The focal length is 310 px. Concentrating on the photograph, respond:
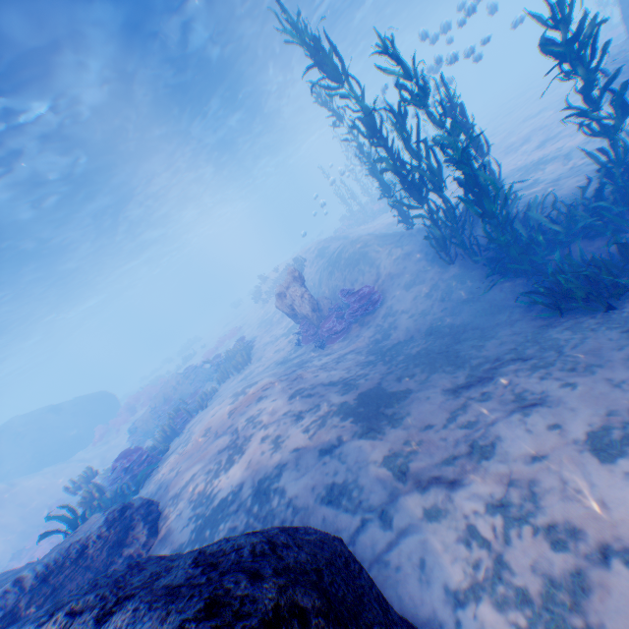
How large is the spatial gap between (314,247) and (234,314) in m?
20.0

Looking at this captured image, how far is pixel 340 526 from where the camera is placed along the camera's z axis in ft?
12.5

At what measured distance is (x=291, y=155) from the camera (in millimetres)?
52562

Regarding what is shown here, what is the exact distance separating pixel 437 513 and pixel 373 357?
514 centimetres

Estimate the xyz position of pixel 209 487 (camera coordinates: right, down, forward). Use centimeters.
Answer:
(-199, 330, 598)

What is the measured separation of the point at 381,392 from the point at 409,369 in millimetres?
1043

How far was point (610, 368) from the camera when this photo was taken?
3.92 meters

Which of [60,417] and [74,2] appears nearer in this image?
[74,2]

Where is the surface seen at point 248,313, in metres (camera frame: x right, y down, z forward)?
(-6.86, -0.15, 32.50)

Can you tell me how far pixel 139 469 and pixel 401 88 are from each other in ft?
42.5

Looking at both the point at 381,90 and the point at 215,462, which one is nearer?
the point at 215,462

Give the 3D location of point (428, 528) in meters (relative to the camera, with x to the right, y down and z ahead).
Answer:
(1.23, 2.29, 3.37)

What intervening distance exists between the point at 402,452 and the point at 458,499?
94 cm

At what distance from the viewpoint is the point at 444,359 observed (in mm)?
6375

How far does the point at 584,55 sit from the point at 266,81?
2122cm

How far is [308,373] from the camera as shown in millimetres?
8484

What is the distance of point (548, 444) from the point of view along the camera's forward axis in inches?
134

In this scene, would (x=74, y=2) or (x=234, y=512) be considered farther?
(x=74, y=2)

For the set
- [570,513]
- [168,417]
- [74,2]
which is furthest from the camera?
[168,417]

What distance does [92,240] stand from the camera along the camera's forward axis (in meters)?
24.2

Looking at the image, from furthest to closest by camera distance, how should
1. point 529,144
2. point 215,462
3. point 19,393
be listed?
point 19,393 > point 529,144 > point 215,462

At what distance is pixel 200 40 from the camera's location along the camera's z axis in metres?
13.6

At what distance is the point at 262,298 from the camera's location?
91.7 ft
